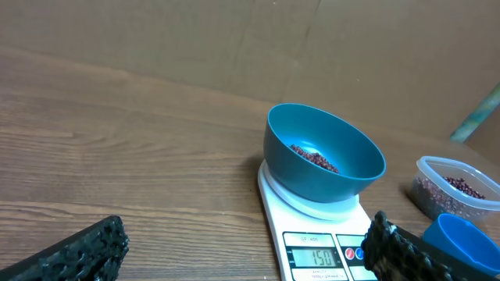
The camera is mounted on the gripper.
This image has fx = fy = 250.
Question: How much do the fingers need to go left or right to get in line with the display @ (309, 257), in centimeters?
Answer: Close to 6.5 cm to the right.

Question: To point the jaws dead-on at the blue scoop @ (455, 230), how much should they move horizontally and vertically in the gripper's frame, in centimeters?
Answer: The sideways and vertical offset from the gripper's axis to the blue scoop @ (455, 230) is 31.5 cm to the right and 22.2 cm down.

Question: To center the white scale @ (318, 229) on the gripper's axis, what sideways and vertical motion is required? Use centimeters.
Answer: It's 8.2 cm to the right and 16.2 cm down.

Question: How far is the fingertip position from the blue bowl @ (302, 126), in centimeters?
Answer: Looks like 33.7 cm.

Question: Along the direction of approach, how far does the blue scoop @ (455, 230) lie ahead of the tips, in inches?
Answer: 8.5 in ahead.

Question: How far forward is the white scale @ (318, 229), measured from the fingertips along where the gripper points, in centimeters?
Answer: Estimated 16.0 cm.

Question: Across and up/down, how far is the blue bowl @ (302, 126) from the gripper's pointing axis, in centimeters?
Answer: The alignment correction needed for the blue bowl @ (302, 126) in the tool frame is 8.4 cm to the right and 8.9 cm down.

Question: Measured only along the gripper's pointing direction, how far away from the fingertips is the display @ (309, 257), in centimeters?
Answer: Around 12.2 cm to go.

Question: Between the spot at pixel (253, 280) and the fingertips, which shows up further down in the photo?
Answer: The spot at pixel (253, 280) is further down in the photo.

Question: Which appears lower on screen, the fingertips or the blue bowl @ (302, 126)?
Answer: In the picture, the fingertips appear lower than the blue bowl @ (302, 126).

